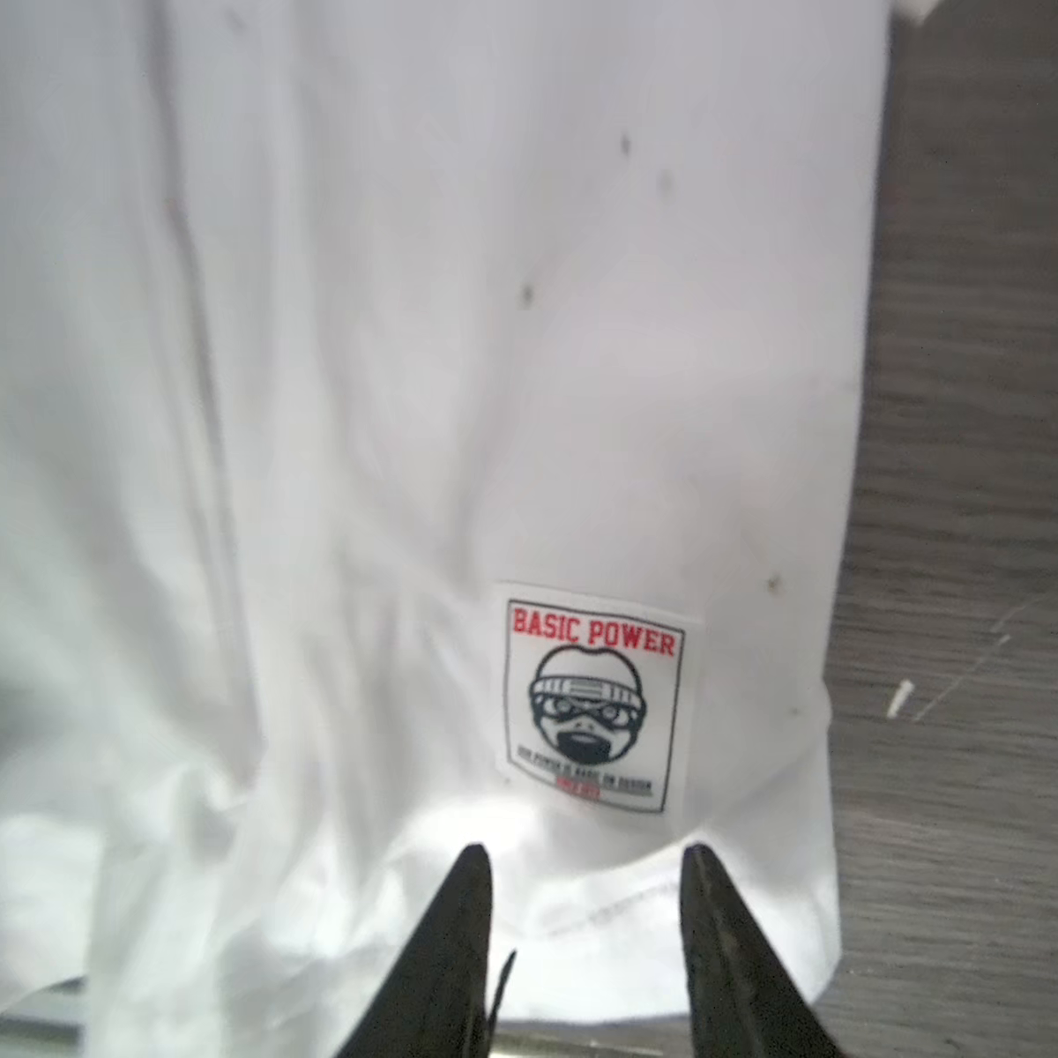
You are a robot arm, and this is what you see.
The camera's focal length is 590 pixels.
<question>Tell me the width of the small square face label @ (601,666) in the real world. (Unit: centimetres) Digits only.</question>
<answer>3.6</answer>
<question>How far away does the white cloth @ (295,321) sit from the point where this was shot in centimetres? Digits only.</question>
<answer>9.1</answer>
